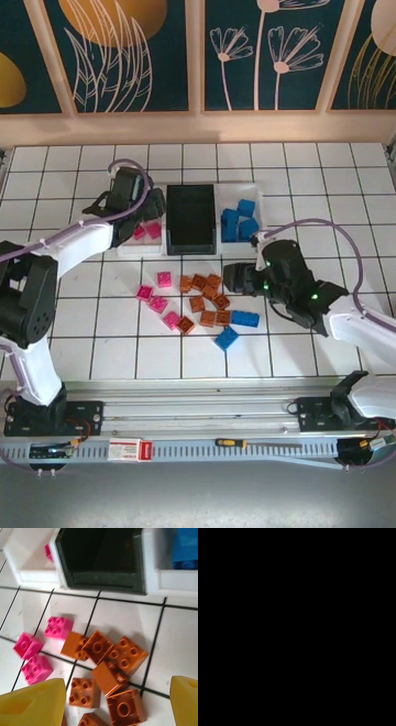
* **required vertical fingertip shift to the black bin seen at (103, 581), wrist frame:** up: 10 mm
* **the black bin seen at (103, 581) side relative to gripper (left/right):** left
* **the black bin seen at (103, 581) observed depth:** 234 mm
